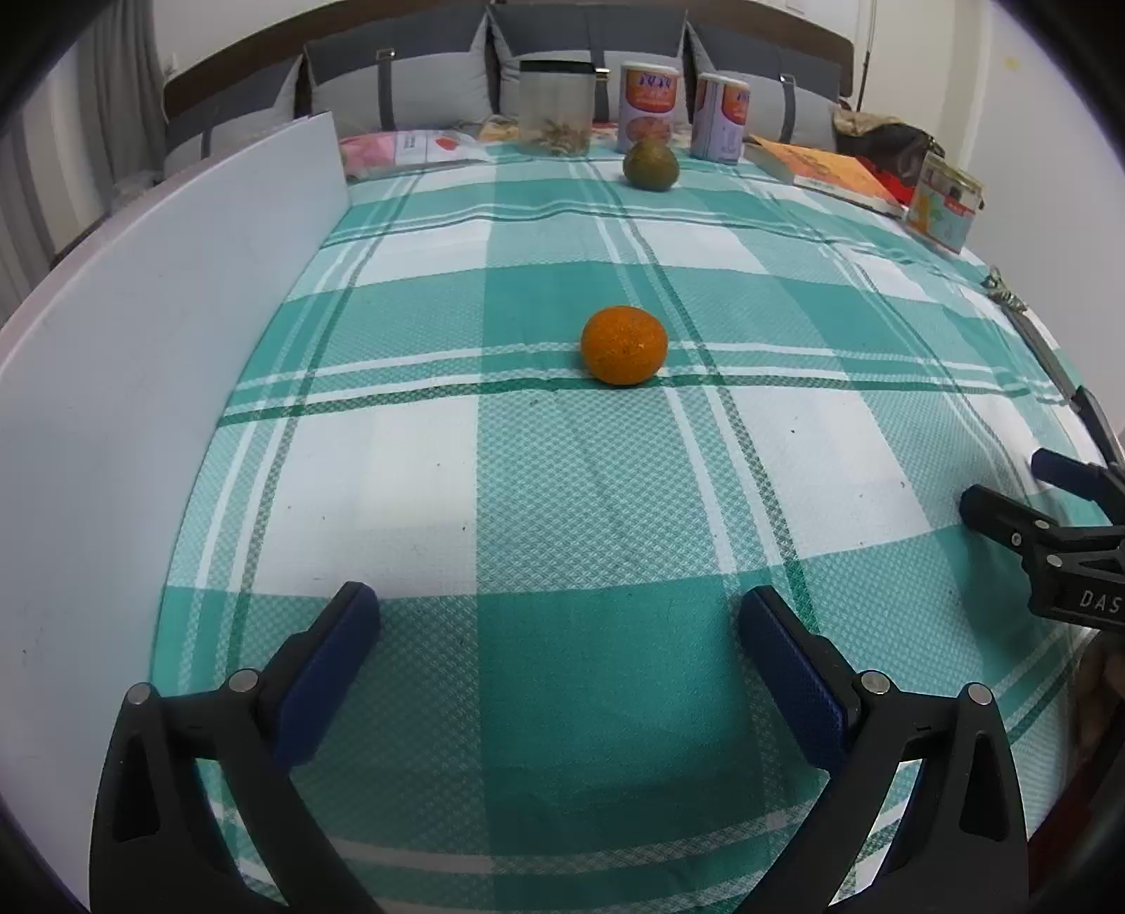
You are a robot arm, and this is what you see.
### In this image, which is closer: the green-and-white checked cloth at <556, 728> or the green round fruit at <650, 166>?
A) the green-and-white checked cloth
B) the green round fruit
A)

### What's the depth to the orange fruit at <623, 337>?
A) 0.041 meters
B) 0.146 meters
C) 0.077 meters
B)

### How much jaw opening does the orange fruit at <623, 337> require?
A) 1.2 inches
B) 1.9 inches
A)

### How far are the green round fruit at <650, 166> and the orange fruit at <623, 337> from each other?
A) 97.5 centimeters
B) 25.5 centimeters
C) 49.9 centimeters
B)

